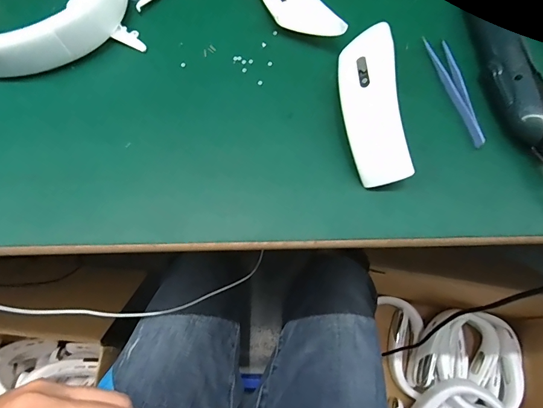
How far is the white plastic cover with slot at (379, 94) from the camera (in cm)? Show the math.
Edges: (361, 33), (385, 185)
Actual size across the view ≈ 13.6 cm
Size in the image = sqrt((385 - 361)^2 + (185 - 33)^2) = 154 px
Focal length ≈ 360 px
Depth = focal length * actual size / size in the image = 360 * 13.6 / 154 = 31.8 cm
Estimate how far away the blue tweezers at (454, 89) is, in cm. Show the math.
Edges: (425, 38), (480, 148)
Actual size across the view ≈ 11.5 cm
Size in the image = sqrt((480 - 425)^2 + (148 - 38)^2) = 123 px
Depth = focal length * actual size / size in the image = 360 * 11.5 / 123 = 33.7 cm
